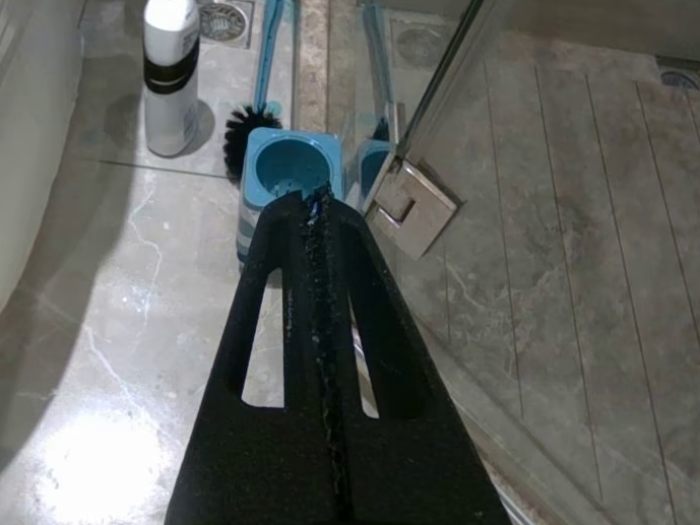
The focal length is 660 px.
(1) how far the blue-grey brush holder @ (288, 171) from the cleaner @ (172, 53)
A rough figure will do.
Solution: 18 cm
(2) How much distance separates the camera from the blue-grey brush holder @ (288, 171)? A rough figure will do.
Solution: 73 cm
(3) How far back from the lens is the cleaner @ (172, 53)? A rough figure will do.
Solution: 69 cm
(4) Which has the larger depth value, point (103, 336) or point (466, 91)?
Solution: point (103, 336)
(5) Using depth, how far is point (267, 353) from point (103, 336)? A rough figure will do.
Solution: 19 cm
(6) What's the distance from my viewpoint to point (392, 106)? A rough figure will do.
Solution: 55 cm
(7) Is point (70, 350) or point (395, 135) the nearer one?
Solution: point (395, 135)
